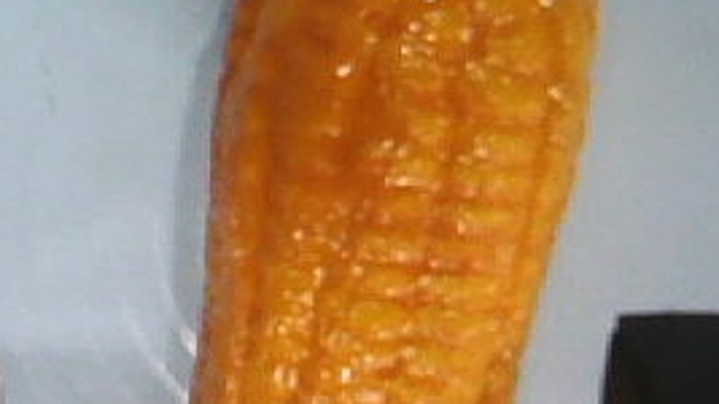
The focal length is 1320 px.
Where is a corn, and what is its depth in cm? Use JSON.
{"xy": [413, 25], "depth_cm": 13.8}
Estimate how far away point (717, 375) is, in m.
0.10
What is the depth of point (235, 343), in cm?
15.1
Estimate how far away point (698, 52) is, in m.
0.17
